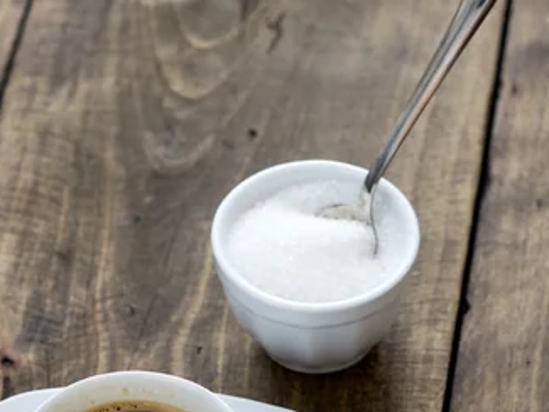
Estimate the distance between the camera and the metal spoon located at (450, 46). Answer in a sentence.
That's 65.5 centimeters.
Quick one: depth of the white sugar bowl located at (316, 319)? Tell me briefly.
Somewhere near 66.3 centimeters.
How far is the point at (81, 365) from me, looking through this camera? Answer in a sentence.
The depth is 70.4 centimeters.
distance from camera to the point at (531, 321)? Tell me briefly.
71.1 centimeters.
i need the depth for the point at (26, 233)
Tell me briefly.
About 74.6 centimeters from the camera.
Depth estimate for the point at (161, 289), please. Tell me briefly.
72.8 centimeters.
